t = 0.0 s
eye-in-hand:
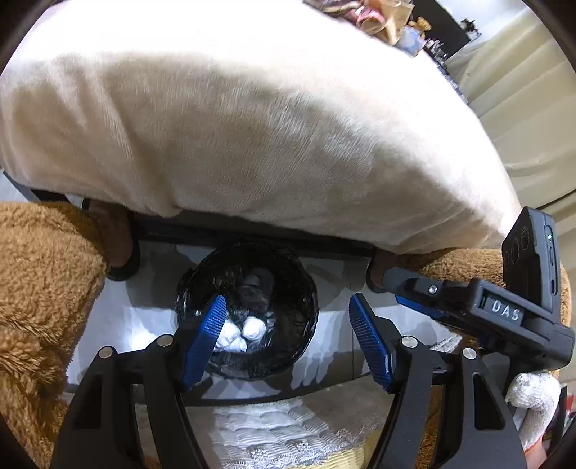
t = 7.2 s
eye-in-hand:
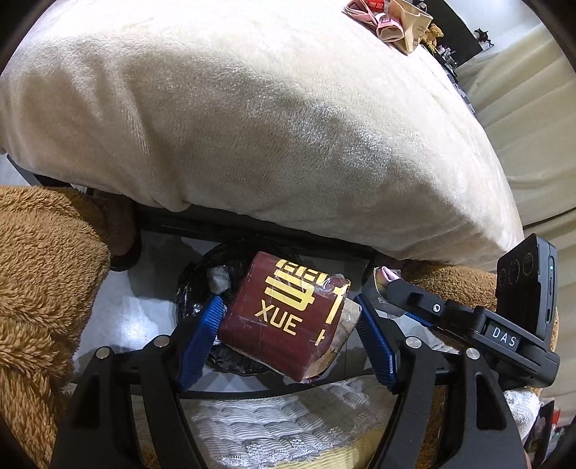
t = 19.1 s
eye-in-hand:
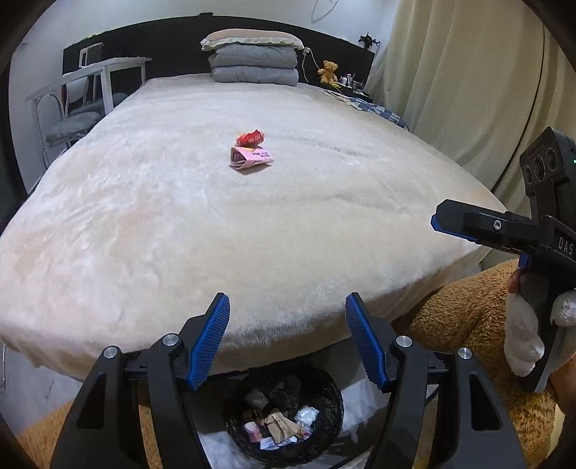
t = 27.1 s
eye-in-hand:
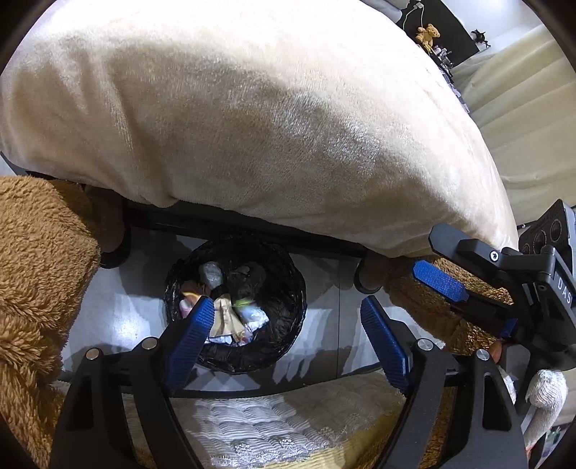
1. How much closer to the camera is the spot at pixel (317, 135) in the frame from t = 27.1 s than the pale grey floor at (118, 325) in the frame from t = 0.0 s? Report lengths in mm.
242
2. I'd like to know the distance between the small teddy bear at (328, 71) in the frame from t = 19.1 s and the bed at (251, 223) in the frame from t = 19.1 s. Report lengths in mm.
2179
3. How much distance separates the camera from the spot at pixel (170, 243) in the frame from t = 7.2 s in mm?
444
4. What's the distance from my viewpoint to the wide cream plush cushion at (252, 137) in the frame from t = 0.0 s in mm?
114
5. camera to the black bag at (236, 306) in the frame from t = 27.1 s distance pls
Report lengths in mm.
454
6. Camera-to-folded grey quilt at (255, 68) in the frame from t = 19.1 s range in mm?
1156
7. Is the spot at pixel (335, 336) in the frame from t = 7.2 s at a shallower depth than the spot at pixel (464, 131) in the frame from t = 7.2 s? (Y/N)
Y.
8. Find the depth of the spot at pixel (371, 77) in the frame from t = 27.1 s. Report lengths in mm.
113
